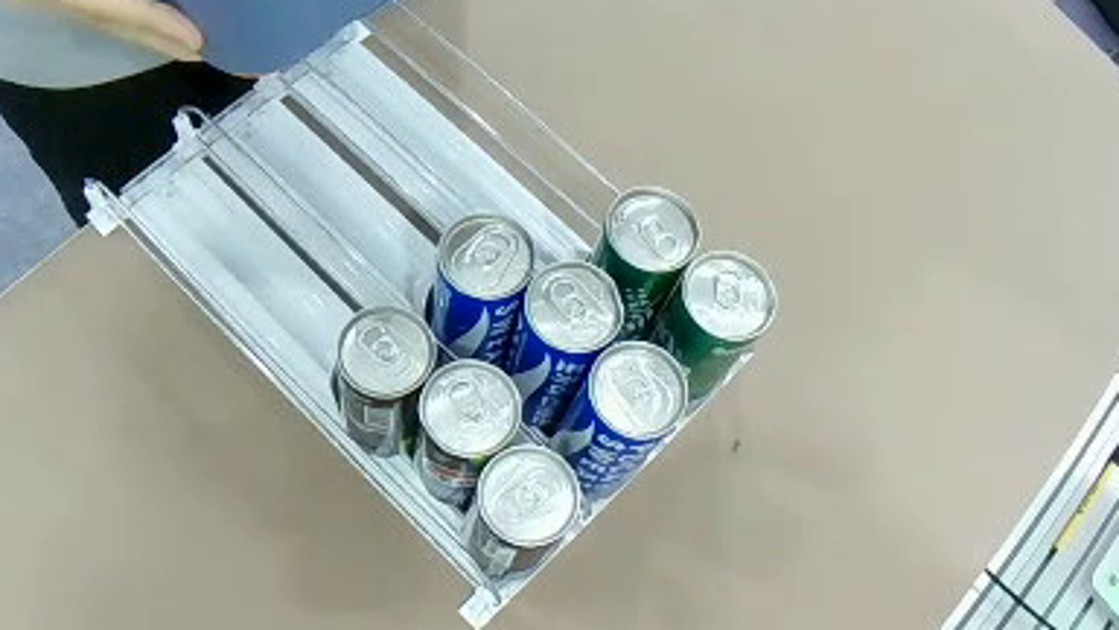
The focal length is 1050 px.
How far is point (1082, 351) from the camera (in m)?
0.690
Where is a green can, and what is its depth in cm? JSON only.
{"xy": [724, 304], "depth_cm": 53.3}
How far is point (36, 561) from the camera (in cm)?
62.4
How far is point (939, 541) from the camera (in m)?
0.646
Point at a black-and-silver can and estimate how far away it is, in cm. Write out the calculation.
Pixel: (473, 401)
Edges: (419, 397), (495, 452)
Apparent span = sqrt((495 - 419)^2 + (452 - 397)^2) = 94 px
Physical span: about 4.7 cm
Distance from the camera = focal length * physical span / apparent span = 1050 * 4.7 / 94 = 52.5 cm
